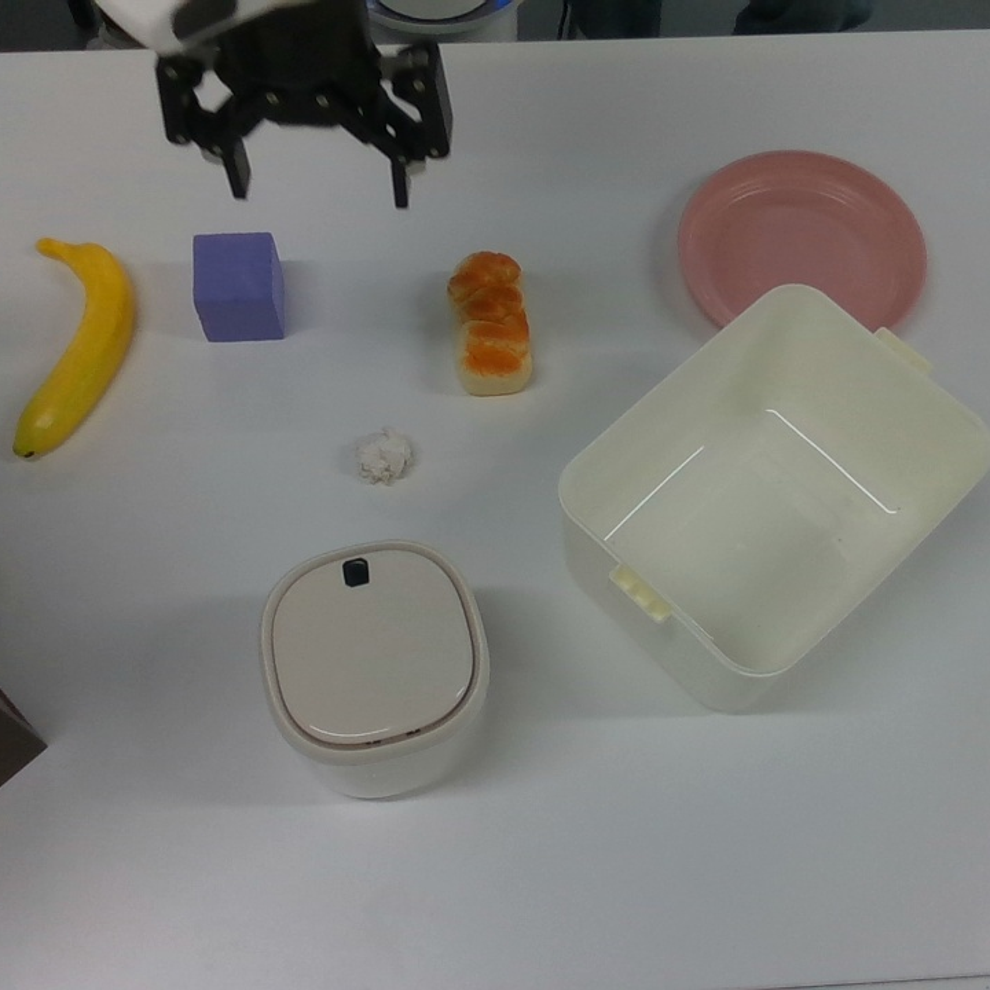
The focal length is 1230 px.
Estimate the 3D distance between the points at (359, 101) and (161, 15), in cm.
14.4
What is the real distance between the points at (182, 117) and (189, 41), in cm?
13.0
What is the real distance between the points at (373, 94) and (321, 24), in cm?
6.8
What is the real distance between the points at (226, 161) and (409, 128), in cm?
10.4
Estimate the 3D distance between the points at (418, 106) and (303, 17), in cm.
9.1
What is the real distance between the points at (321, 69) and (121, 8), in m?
0.10
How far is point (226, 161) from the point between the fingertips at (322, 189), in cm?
5.9
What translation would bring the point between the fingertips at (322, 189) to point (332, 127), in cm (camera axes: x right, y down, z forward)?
1.6, -1.7, -6.2
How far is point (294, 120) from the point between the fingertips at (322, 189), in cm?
6.8
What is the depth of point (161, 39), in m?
0.51
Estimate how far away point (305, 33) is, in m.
0.56
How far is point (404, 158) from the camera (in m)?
0.67
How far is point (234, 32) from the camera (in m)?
0.57
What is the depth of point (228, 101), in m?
0.66
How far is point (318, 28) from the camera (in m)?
0.56
